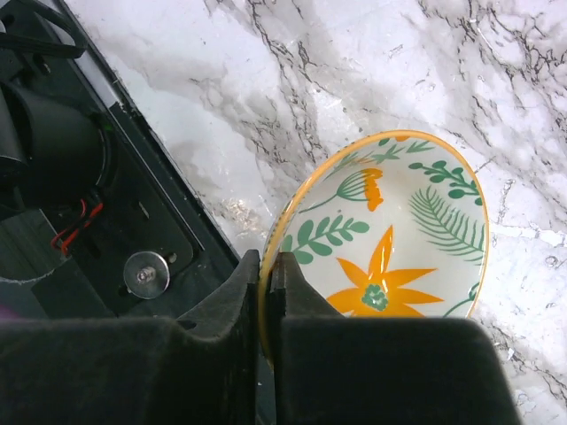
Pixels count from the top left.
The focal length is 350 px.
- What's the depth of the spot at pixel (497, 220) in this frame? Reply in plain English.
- Looks like 19.5 cm.
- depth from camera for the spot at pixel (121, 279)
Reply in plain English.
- It's about 21.9 cm away.
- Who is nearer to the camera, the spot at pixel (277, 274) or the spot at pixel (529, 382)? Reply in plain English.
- The spot at pixel (277, 274) is nearer.
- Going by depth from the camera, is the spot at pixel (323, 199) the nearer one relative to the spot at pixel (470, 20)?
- Yes.
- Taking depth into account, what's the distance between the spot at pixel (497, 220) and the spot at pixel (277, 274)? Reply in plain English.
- Roughly 14.8 cm in a straight line.
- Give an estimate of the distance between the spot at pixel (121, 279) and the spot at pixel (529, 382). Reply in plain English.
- Around 25.0 cm, point to point.
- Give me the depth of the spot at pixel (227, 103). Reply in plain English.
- Its depth is about 21.1 cm.
